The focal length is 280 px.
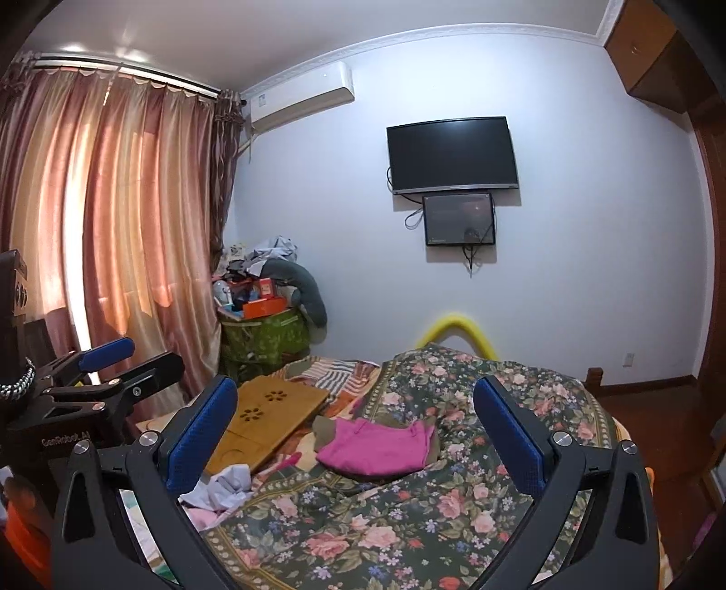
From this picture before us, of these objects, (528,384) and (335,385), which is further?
(335,385)

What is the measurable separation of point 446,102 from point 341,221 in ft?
3.447

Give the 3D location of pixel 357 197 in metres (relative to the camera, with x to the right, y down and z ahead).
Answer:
(0.013, -0.661, 1.711)

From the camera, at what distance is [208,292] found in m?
1.722

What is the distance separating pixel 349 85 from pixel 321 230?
3.485ft

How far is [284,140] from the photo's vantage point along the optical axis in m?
1.853

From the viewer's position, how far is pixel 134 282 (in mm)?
1270

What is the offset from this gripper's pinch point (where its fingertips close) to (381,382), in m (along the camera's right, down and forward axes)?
(0.084, 0.229, 0.754)

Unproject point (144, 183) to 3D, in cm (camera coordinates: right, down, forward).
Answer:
(-135.3, -75.5, 130.3)

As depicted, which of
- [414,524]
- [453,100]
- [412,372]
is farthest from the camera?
[453,100]

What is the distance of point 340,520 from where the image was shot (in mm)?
354

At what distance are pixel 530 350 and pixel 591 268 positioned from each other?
24.77 inches

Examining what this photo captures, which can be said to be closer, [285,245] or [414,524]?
[414,524]

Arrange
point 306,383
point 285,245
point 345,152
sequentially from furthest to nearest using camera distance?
point 285,245, point 345,152, point 306,383

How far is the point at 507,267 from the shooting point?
1.425 m

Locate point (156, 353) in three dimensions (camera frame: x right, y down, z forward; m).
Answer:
(-1.173, 0.310, 1.331)

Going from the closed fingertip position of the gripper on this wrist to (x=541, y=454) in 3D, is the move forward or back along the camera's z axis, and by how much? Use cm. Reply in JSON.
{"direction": "back", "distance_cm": 6.3}

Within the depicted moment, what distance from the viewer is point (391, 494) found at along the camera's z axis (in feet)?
1.342

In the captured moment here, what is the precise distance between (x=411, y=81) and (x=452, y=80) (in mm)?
270

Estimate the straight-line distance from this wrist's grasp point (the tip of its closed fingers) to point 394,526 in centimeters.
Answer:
37.2

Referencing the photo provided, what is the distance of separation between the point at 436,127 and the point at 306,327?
157.7cm

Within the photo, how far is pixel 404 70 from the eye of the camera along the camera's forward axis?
1.379 meters

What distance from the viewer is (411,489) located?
41.8 cm

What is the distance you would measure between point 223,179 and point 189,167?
34.3cm

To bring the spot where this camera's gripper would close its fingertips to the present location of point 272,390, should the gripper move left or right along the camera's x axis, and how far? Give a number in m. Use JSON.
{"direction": "left", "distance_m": 0.310}

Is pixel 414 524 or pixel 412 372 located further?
pixel 412 372

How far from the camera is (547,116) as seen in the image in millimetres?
1097
